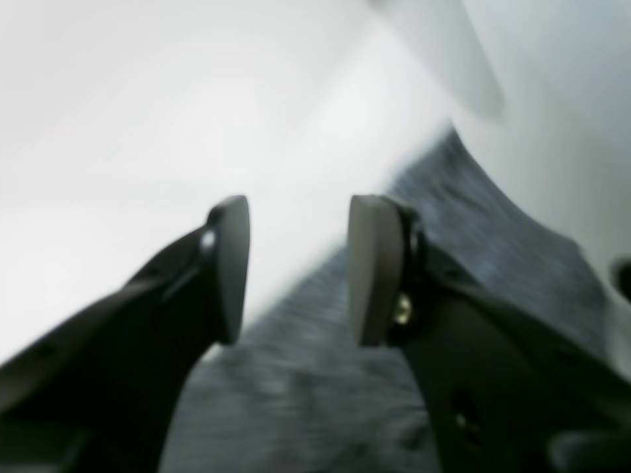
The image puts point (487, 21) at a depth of 0.412 meters.
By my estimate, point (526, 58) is 0.412 meters from the camera.
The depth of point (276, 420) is 0.204 meters.
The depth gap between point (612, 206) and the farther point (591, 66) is 0.086 meters.
